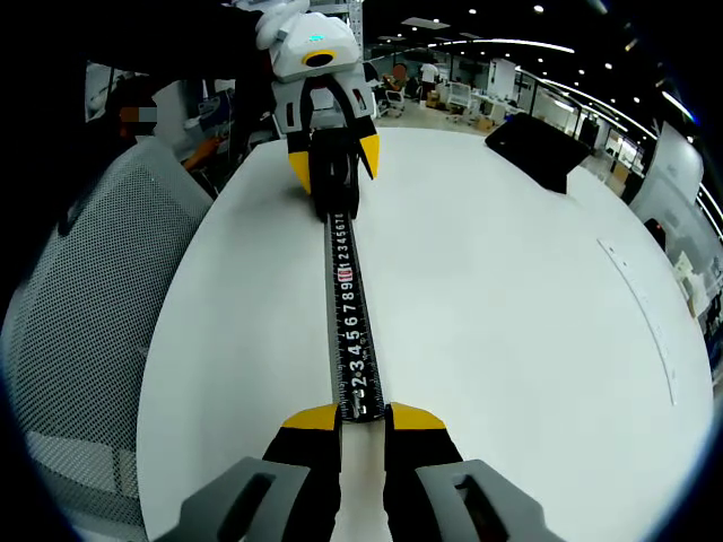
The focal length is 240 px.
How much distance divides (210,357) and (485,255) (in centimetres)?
24.9

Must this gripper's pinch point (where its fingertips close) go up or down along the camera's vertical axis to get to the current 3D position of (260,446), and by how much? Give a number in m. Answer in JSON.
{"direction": "down", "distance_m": 0.035}

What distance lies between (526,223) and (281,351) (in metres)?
0.294

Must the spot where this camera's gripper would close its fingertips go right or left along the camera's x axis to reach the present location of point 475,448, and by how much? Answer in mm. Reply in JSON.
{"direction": "right", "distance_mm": 60}

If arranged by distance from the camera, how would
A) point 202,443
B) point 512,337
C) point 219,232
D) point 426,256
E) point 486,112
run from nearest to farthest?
point 202,443 < point 512,337 < point 426,256 < point 219,232 < point 486,112

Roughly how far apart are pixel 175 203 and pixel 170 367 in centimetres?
24.1

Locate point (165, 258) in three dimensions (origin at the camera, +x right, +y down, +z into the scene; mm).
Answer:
(-253, -36, 225)

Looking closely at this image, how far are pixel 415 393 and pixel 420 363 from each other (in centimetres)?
2.1

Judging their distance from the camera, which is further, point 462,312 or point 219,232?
point 219,232

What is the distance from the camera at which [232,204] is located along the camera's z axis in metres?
0.285

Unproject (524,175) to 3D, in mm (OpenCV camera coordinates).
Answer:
(299, -208, 339)

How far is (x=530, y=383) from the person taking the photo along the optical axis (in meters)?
0.126

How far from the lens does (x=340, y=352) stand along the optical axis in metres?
0.141

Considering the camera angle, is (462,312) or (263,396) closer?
(263,396)

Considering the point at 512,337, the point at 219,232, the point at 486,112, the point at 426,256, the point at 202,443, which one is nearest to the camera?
the point at 202,443

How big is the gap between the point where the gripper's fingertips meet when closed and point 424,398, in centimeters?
3.2

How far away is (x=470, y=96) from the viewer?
2.984m

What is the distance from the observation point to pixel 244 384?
0.136 metres

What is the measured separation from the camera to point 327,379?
0.458 ft

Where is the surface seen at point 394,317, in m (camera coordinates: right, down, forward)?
(0.021, 0.022, 0.167)

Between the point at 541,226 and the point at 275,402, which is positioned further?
the point at 541,226

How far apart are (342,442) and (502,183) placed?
385 millimetres

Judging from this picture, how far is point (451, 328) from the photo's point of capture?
0.523ft

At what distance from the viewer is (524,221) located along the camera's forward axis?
0.238 m

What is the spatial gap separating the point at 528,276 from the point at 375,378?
0.166 m

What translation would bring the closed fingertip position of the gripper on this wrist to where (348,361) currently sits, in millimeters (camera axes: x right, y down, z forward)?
(-14, -17, 11)

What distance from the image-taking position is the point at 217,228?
25.0 centimetres
